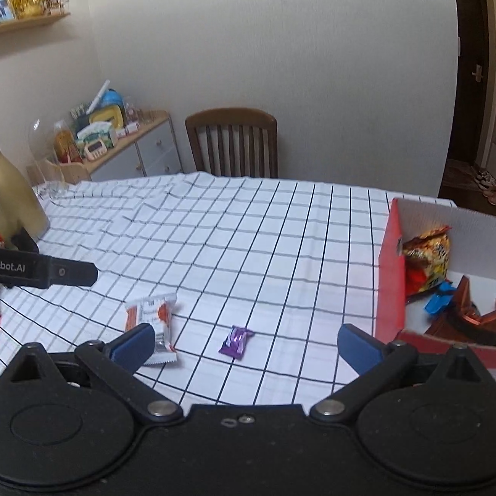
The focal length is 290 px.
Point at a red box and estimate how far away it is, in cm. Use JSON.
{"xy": [489, 248], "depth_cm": 27.6}
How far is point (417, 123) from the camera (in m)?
0.86
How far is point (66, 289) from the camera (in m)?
0.38
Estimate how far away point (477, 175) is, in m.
1.75
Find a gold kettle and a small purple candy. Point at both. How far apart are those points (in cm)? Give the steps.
Gold kettle: at (19, 218), depth ≈ 46.1 cm
Small purple candy: at (233, 347), depth ≈ 28.7 cm
Gap in the image plane ≈ 51.1 cm
Depth gap = 46.1 - 28.7 = 17.4 cm
Straight-line distance = sqrt(gap in the image plane^2 + depth gap^2) = sqrt(51.1^2 + 17.4^2) = 54.0 cm
